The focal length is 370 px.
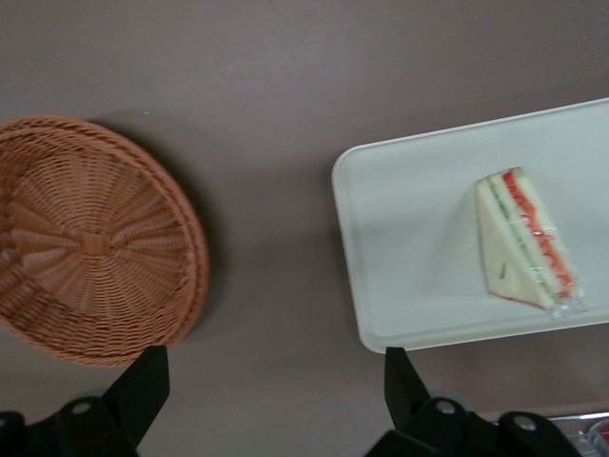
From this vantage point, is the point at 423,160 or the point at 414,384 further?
the point at 423,160

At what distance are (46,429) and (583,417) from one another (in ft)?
2.089

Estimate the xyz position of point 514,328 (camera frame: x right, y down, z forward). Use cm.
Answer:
(26.0, 12.0, 46.1)

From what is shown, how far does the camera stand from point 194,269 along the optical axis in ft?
1.298

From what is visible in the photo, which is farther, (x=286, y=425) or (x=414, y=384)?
(x=286, y=425)

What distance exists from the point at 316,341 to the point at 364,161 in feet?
0.789

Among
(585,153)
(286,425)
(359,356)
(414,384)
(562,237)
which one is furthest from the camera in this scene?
(286,425)

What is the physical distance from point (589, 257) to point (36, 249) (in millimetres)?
659

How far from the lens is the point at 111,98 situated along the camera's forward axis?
15.59 inches

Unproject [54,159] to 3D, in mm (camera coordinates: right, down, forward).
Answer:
(-283, -83, 411)

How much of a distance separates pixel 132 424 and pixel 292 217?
0.325 meters

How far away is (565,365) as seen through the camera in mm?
478

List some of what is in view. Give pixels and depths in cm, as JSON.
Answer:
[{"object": "cream tray", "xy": [400, 228], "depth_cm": 42.8}, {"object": "sandwich", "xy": [524, 249], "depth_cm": 35.9}, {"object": "reddish-brown wicker basket", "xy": [89, 242], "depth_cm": 43.7}]

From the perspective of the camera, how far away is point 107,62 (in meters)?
0.385

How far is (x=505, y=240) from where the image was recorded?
374 mm

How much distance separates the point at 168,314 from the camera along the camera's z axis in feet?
1.476

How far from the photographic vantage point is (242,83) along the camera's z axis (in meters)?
0.386

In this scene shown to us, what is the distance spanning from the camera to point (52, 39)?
381 millimetres
